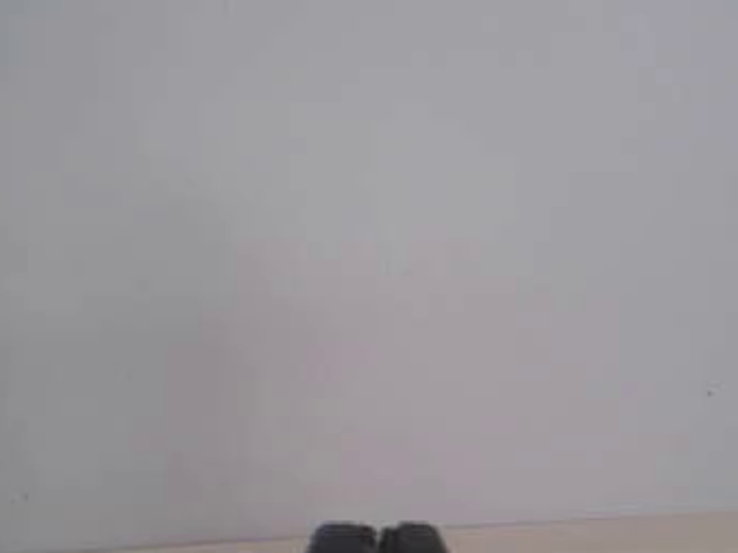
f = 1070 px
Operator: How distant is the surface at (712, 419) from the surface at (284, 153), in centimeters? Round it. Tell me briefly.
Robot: Just about 30cm.
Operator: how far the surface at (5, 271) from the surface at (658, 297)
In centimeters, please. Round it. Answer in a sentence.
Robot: I'd say 39cm.
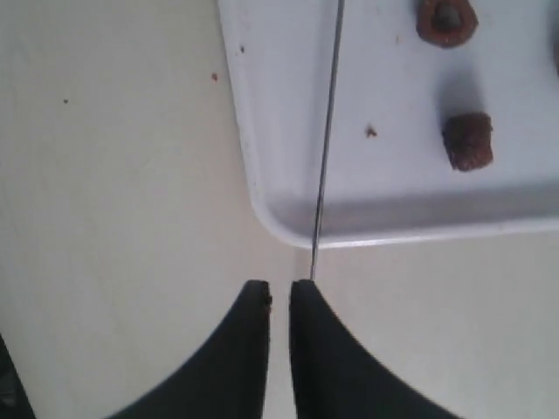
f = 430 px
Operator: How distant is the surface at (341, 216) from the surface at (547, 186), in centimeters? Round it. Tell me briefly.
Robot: Just about 10cm.
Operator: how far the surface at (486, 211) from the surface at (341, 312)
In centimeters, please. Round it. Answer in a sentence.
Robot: I'd say 9cm.
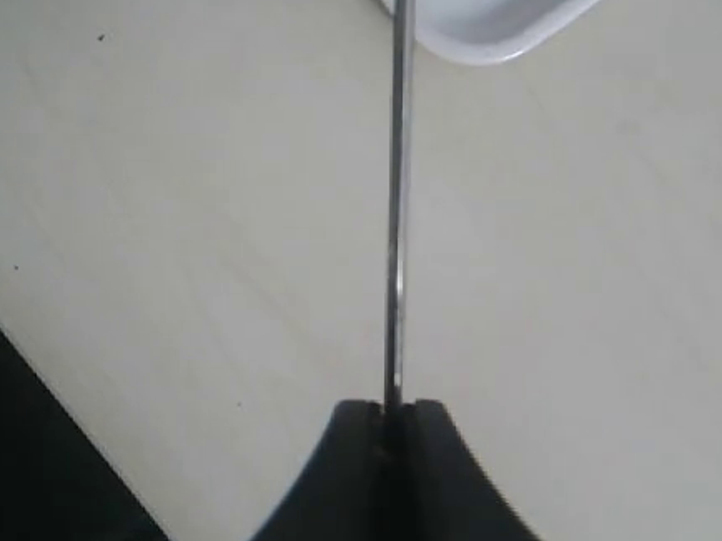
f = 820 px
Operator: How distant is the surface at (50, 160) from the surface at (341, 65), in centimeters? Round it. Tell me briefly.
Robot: Just about 10cm.
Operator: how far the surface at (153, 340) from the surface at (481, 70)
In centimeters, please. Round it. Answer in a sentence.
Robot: I'd say 14cm.
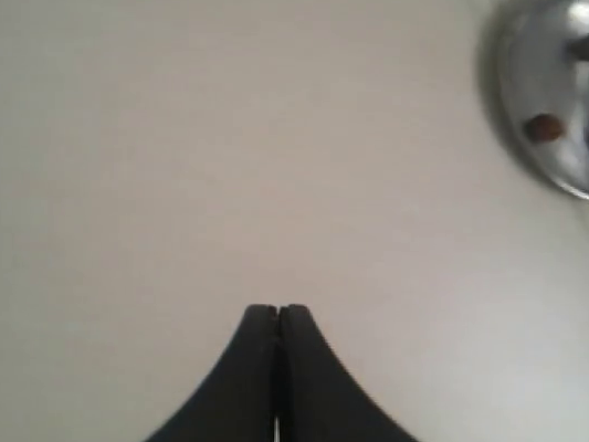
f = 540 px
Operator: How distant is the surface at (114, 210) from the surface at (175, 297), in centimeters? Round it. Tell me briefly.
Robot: Just about 7cm.
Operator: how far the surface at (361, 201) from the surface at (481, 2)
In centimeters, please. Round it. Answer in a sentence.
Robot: I'd say 23cm.
